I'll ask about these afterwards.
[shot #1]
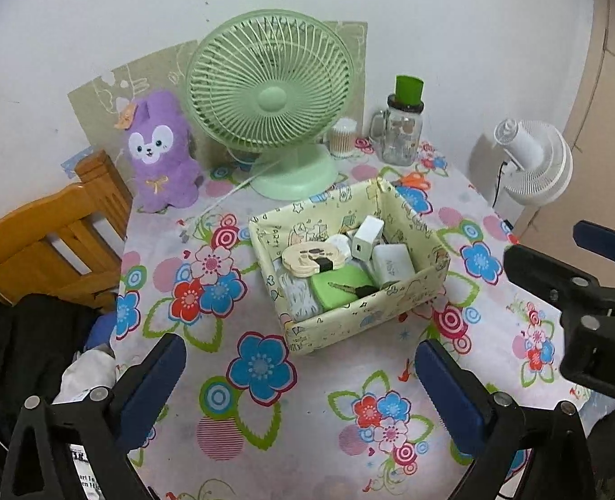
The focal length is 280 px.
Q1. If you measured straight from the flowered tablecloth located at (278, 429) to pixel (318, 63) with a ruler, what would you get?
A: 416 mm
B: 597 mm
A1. A

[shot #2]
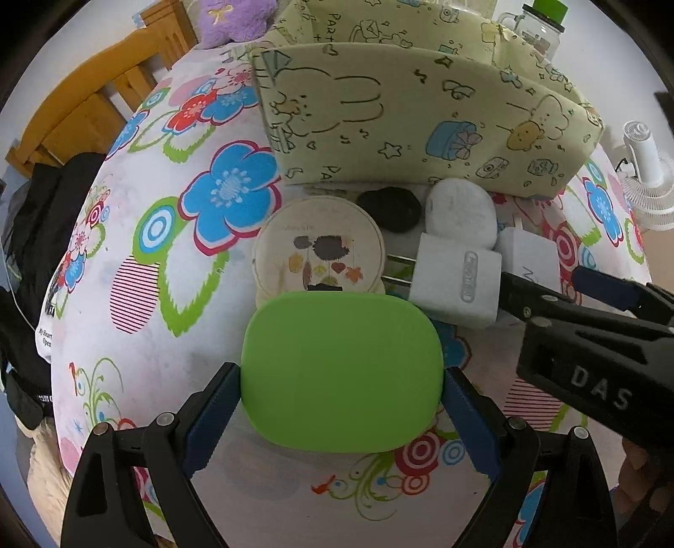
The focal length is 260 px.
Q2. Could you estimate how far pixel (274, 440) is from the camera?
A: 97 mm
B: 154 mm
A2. A

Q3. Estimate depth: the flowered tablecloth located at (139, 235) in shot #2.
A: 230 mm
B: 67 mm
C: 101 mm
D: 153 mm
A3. D

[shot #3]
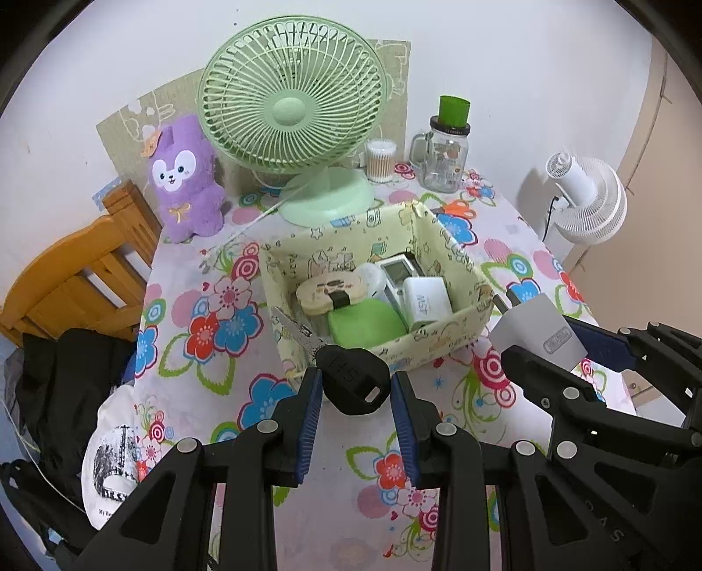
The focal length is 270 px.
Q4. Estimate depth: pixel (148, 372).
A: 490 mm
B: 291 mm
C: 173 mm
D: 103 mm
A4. B

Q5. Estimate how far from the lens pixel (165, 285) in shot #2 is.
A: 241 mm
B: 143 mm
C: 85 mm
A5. B

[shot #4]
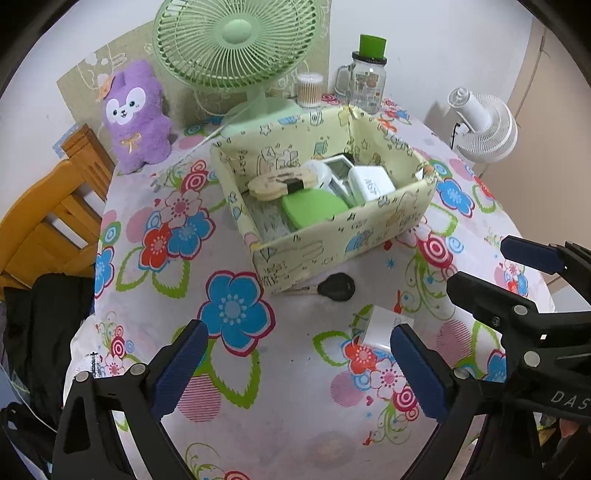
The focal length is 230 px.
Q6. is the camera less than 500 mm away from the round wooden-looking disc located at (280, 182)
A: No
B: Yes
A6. B

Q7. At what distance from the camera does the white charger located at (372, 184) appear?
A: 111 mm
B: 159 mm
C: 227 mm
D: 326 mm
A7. C

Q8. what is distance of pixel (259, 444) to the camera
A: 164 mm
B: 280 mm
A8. A

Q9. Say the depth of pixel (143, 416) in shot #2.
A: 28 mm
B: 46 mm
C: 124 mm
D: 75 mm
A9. C

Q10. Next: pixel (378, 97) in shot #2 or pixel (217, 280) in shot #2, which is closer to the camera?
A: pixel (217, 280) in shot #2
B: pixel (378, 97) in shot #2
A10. B

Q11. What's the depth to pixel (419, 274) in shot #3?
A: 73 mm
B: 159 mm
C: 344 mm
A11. C

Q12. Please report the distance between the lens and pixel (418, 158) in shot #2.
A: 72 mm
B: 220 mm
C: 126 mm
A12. C

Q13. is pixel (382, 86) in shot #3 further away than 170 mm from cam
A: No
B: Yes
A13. B

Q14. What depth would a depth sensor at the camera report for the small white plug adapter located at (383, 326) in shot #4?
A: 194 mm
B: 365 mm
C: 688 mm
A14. A

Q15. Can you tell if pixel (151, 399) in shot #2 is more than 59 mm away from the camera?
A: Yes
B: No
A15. A

